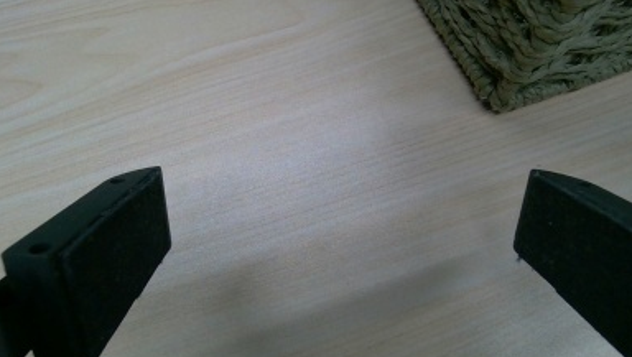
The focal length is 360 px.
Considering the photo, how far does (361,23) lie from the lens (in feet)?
0.513

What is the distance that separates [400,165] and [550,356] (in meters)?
0.074

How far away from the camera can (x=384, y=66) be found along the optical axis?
147 mm

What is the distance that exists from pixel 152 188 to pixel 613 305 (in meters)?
0.097

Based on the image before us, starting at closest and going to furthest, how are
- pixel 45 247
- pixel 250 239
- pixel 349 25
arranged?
pixel 45 247, pixel 250 239, pixel 349 25

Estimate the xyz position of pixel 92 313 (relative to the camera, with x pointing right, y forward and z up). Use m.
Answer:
(-0.039, 0.062, -0.024)

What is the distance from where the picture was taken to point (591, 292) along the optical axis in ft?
0.228

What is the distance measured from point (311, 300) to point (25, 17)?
182mm

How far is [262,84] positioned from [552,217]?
0.110 m

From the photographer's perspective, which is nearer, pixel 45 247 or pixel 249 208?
pixel 45 247

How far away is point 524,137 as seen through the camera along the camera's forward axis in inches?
5.20

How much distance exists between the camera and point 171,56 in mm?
153

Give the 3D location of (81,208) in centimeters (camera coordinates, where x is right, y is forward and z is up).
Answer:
(-4.5, 6.9, -0.6)

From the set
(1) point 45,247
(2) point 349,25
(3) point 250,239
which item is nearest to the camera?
(1) point 45,247

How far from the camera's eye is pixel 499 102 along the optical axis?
0.129 metres

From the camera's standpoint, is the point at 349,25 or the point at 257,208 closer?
the point at 257,208

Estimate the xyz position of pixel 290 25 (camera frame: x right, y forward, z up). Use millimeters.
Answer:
(-11, 157, 67)

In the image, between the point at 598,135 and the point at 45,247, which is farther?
the point at 598,135

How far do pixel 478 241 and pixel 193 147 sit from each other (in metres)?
0.107

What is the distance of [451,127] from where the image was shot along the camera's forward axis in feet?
0.442

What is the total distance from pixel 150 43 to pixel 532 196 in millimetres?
156

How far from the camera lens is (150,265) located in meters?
0.082

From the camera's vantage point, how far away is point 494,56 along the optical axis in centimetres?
12.2
